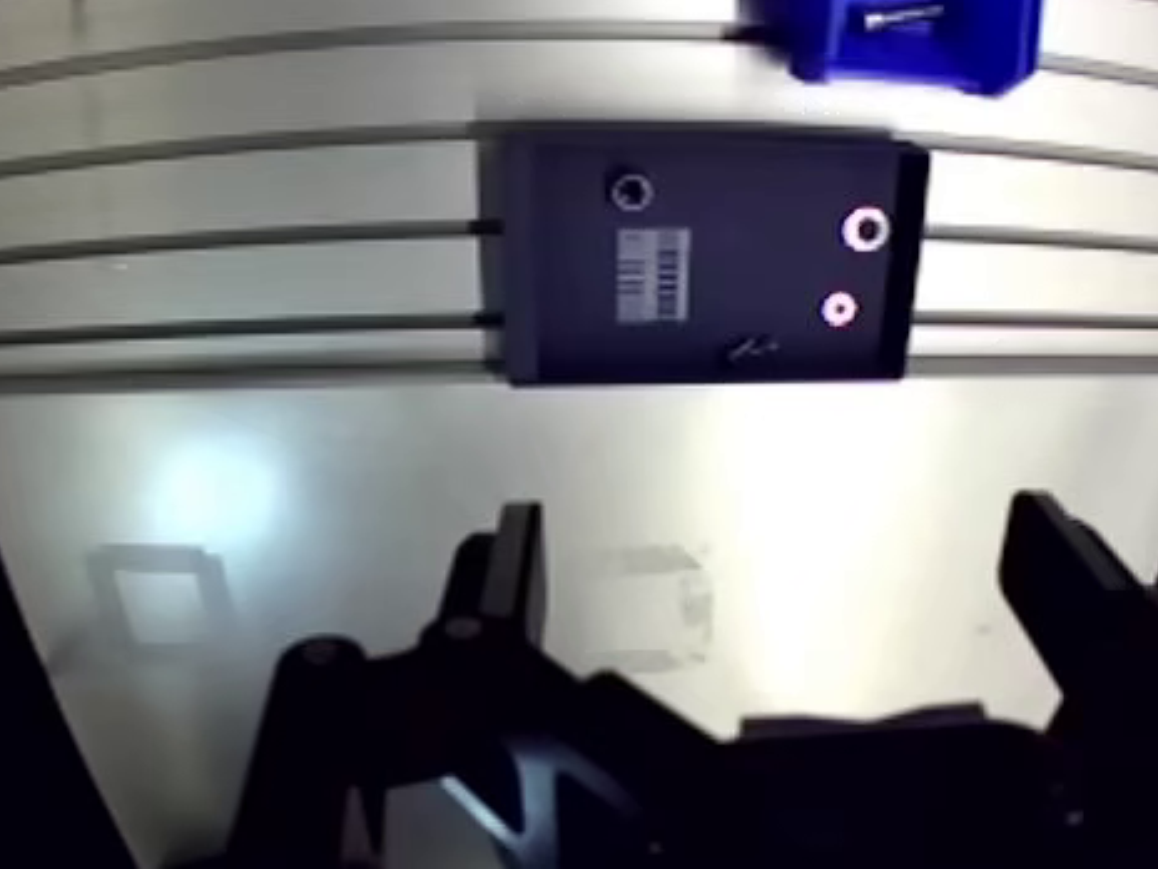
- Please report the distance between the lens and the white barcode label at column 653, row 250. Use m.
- 0.480 m
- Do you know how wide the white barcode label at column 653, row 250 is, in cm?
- 3.7 cm
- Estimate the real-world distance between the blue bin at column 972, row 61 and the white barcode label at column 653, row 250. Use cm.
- 18.8 cm
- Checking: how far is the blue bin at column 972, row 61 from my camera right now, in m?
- 0.421 m
